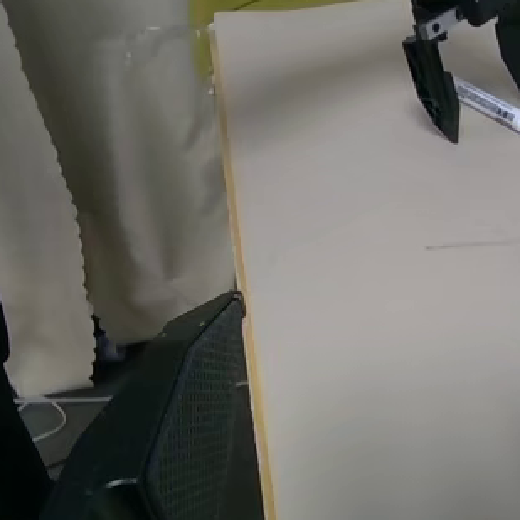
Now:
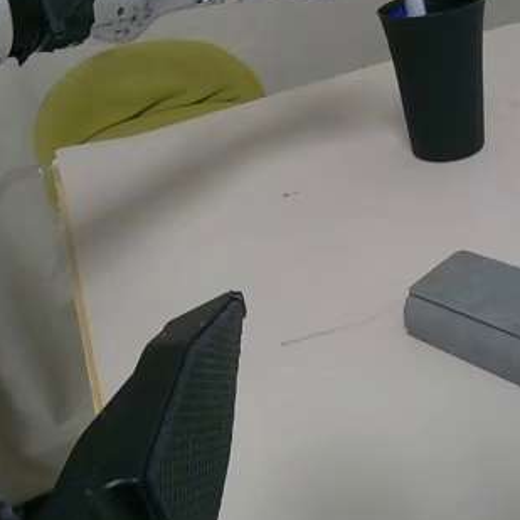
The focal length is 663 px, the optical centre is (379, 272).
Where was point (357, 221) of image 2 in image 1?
[517, 136]
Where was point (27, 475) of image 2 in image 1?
[133, 321]
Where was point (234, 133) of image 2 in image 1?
[394, 23]
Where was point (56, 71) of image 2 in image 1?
out of view
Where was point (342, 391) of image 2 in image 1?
[487, 307]
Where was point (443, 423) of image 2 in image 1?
out of view
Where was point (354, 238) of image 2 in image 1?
[512, 153]
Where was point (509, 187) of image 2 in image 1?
out of view
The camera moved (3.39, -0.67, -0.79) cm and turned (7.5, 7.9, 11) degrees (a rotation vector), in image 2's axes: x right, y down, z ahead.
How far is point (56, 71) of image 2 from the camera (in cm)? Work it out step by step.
Match in image 1: out of view, so can't triangulate
Depth ~ 97.8 cm
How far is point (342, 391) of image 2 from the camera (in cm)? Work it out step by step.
Match in image 1: (487, 307)
Lens distortion: small
With the camera's turn undone = (487, 307) rotated by (-7.5, -7.9, -11) degrees = (409, 381)
Parallax in x = 409 - 342 = 67 px
Pixels from centre = 409 - 379 = 30 px
Depth = (focal length * move right - pixels from centre * move ahead) / parallax = (663 * 3.39 - 30 * (-0.79)) / 67 = (2247.57 - (-23.7)) / 67 = 2271.27 / 67 = 33.9 cm
